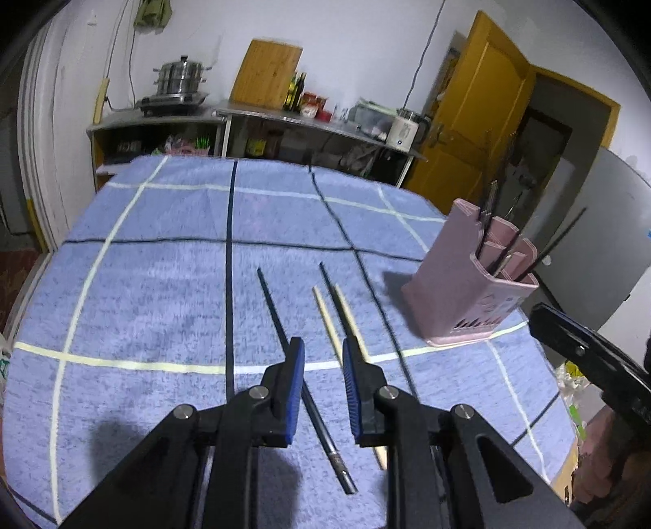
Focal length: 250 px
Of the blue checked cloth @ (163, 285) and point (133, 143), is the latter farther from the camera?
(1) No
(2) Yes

(2)

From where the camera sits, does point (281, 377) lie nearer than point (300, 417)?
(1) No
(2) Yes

(2)

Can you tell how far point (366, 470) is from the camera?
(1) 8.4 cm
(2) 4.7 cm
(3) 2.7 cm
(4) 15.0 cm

(4)

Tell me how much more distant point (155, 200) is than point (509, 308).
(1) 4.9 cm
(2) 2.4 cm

(1)

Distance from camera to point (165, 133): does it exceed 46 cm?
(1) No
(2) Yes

(2)

